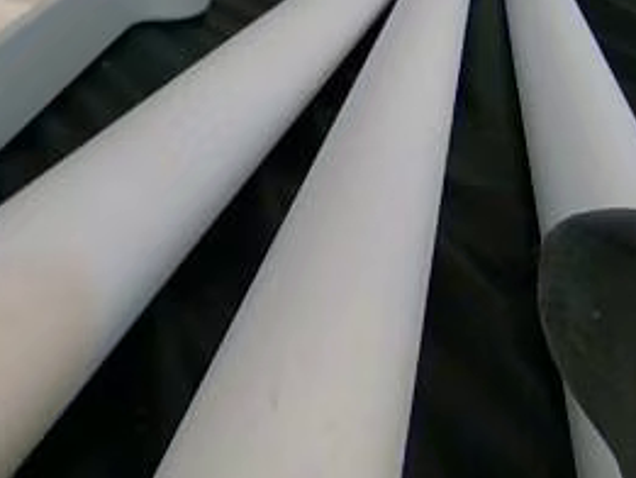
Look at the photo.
Which one is closer up, pixel (615, 245) or pixel (498, 308)?
1) pixel (615, 245)
2) pixel (498, 308)
1
Which one is closer up, pixel (76, 391) or pixel (286, 106)?
1) pixel (286, 106)
2) pixel (76, 391)
2
Which one is closer up, pixel (98, 203) or pixel (344, 110)?
1) pixel (344, 110)
2) pixel (98, 203)
2
How far into the scene is pixel (271, 264), counting from the camera?
1) 10.0in
2) 6.8in
2
If you stretched a string from pixel (98, 203) straight to pixel (271, 264), how long would it be?
1) 2.4in
2) 0.7in
3) 4.4in
4) 1.3in
4
How far does pixel (76, 391) sit from pixel (344, 110)?
1) 1.9in
2) 8.6in
3) 4.0in
4) 18.2in
3
Can you estimate how far pixel (286, 106) is from pixel (498, 308)?
1) 4.3in
2) 2.7in
3) 1.6in
4) 6.9in
2
